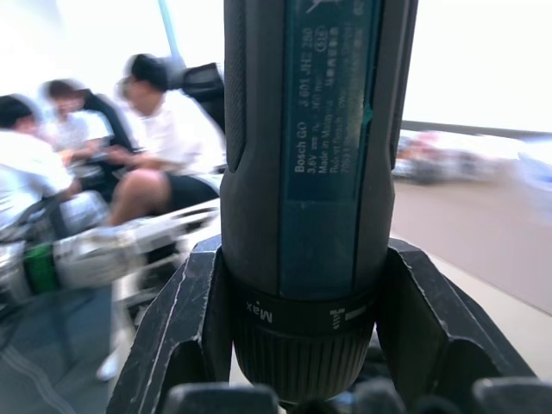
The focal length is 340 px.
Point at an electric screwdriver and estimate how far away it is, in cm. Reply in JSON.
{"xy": [316, 69], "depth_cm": 5.7}
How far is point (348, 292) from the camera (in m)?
0.069
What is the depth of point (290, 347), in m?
0.073
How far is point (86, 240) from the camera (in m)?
0.378
